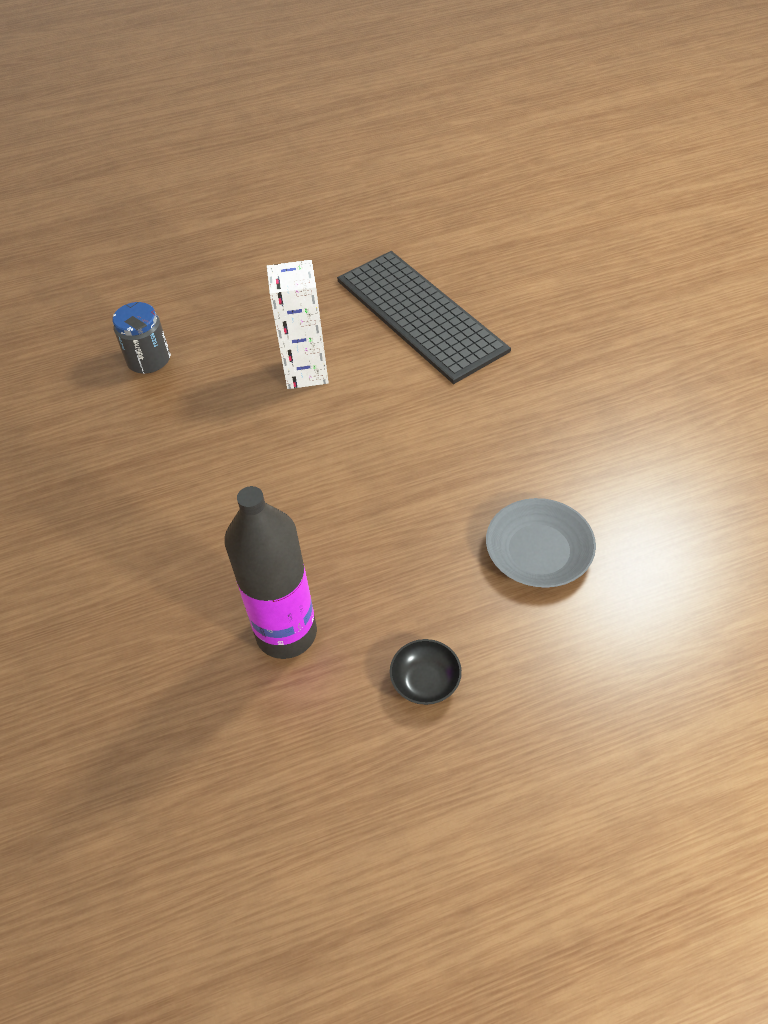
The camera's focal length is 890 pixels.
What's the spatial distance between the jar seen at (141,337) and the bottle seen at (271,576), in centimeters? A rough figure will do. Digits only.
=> 65
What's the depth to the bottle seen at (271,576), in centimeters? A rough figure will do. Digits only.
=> 107
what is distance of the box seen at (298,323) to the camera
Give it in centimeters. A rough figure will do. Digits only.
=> 144
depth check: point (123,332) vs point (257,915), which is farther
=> point (123,332)
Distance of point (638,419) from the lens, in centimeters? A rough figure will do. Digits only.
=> 147
